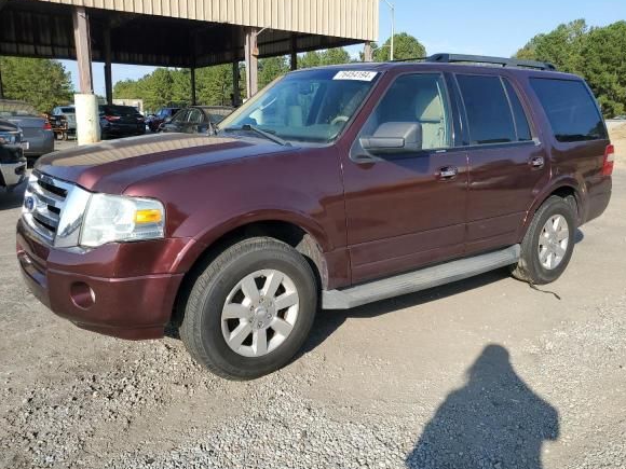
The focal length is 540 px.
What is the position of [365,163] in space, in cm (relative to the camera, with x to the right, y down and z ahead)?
(34, -46, 346)

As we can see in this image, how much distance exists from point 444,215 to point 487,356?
1.03 metres

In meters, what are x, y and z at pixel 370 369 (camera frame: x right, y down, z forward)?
(0.36, 0.85, 3.41)

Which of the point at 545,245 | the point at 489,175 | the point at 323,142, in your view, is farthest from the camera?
the point at 545,245

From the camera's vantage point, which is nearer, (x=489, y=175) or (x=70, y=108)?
(x=489, y=175)

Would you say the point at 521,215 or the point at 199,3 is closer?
the point at 521,215

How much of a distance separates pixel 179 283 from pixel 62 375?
1.05m

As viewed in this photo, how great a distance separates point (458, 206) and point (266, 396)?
6.56 ft

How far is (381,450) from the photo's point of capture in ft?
8.55

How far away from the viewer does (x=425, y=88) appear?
4.00m

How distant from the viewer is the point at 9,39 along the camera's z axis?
94.3ft

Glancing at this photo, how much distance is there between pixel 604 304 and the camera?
4626 millimetres

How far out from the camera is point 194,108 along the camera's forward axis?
14633mm

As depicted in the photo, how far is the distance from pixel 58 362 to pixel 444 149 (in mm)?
2986

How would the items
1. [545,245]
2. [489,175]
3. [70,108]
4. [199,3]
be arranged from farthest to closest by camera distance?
[70,108] → [199,3] → [545,245] → [489,175]

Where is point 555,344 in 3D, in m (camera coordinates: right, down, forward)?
(1.71, 0.78, 3.82)

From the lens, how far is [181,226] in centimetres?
279

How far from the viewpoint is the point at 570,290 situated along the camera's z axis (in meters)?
4.97

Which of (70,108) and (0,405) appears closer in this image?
(0,405)

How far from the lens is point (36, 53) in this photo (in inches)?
1209

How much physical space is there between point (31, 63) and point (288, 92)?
69.0 m

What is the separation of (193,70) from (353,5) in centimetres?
2010

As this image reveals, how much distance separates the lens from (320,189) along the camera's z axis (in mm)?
3256
